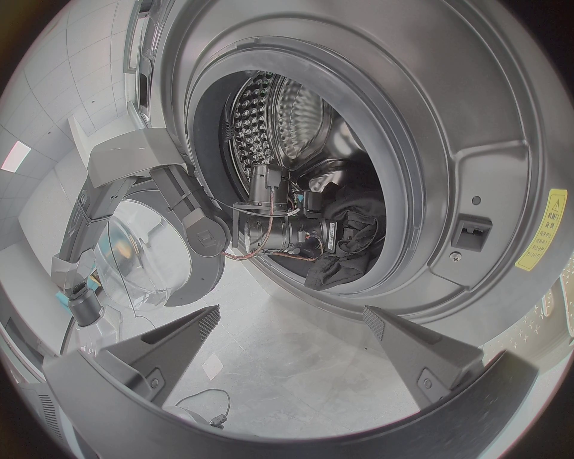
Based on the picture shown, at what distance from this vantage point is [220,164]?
0.836 ft

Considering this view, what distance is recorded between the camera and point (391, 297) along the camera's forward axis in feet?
0.468

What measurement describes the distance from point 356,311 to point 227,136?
353 mm

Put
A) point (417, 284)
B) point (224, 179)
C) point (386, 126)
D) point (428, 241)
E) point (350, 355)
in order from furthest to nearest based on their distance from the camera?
point (350, 355) > point (224, 179) > point (417, 284) > point (428, 241) > point (386, 126)

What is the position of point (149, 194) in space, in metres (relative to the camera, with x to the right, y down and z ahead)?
(-0.286, -0.072, 0.253)

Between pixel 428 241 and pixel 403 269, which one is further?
pixel 403 269

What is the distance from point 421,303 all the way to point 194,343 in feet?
0.624

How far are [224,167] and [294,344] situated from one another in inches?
21.60

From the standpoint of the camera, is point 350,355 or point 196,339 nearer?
point 196,339

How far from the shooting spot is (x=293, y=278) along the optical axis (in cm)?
30.5

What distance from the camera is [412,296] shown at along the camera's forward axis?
0.120 meters

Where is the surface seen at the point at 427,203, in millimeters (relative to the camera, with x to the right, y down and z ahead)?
(80, -15, 70)

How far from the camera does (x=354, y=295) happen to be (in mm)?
191

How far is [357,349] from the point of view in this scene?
361 mm

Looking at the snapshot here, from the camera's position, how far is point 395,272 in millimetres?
117

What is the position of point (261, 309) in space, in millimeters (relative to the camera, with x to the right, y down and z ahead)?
(-111, 337, 605)

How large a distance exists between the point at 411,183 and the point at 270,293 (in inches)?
25.04

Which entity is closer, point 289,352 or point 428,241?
point 428,241

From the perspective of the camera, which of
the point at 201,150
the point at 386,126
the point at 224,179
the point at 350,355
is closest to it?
the point at 386,126

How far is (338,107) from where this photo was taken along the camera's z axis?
6.7 cm

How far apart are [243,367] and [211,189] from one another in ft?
1.900

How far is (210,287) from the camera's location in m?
0.390

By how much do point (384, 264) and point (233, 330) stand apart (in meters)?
0.665
